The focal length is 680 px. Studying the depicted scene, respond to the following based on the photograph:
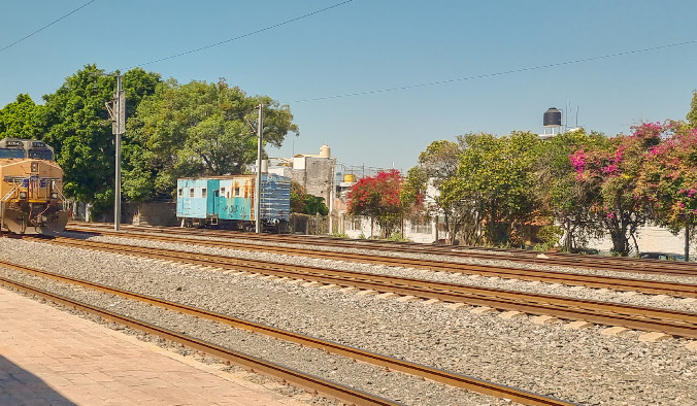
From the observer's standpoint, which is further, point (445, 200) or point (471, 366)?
point (445, 200)

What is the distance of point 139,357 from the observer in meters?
8.33

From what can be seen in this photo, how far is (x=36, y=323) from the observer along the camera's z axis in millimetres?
10128

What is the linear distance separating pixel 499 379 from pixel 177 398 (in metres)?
3.89

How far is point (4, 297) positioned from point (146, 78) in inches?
1842

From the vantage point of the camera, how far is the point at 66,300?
12222mm

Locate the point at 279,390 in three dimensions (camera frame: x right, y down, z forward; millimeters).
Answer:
(-737, 1986, 7290)

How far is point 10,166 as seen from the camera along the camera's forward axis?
1086 inches

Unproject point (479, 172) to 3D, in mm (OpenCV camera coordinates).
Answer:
(6256, -1482, 33599)

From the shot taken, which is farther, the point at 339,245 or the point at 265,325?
the point at 339,245

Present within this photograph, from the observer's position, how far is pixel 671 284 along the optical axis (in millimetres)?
16230

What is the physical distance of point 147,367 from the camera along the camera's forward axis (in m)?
7.80

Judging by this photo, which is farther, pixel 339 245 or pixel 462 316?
pixel 339 245

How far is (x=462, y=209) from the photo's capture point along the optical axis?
116ft

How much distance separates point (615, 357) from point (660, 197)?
65.5 ft

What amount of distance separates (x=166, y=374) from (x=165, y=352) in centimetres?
123

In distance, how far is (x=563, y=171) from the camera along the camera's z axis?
109 ft

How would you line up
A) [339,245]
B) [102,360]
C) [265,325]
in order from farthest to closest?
1. [339,245]
2. [265,325]
3. [102,360]

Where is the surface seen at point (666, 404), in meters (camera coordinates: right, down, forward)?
(3.34, 2.12, 7.65)

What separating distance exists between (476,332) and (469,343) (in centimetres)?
80

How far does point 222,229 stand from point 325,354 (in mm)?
36210

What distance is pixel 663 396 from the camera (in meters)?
7.96

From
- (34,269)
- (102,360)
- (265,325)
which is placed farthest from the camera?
(34,269)
